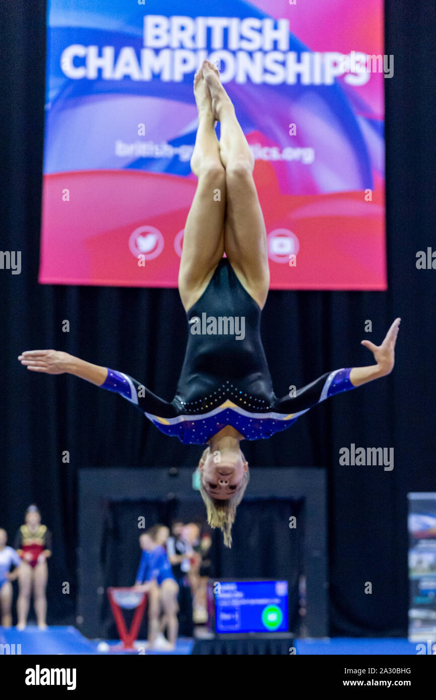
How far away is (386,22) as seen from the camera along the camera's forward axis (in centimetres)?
797

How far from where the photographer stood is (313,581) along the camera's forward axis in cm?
718

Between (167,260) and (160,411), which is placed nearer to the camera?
(160,411)

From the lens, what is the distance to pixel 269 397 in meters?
4.16

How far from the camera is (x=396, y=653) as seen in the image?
691 cm

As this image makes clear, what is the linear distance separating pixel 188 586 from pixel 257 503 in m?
0.95

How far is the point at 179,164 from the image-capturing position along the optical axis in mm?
7414

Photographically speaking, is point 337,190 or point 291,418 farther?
point 337,190

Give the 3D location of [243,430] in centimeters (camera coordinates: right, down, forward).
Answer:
(13, 40, 419)

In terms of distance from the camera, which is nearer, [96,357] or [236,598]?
[236,598]

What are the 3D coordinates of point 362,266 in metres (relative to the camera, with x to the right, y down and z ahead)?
(1.29, -0.74, 7.51)

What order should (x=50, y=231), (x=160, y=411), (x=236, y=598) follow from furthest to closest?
1. (x=50, y=231)
2. (x=236, y=598)
3. (x=160, y=411)

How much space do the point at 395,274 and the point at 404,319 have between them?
441mm

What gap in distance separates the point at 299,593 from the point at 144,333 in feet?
8.96

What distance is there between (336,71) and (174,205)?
1877 mm

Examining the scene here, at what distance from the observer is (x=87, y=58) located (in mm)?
7379

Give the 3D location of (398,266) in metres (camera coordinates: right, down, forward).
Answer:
(1.73, -0.80, 8.02)

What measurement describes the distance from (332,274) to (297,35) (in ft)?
7.04

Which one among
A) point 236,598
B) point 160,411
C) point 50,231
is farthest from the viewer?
point 50,231

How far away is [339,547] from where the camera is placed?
25.7ft

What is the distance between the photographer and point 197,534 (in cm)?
733

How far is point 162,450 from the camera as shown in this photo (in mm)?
7918

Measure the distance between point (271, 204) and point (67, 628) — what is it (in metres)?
4.22
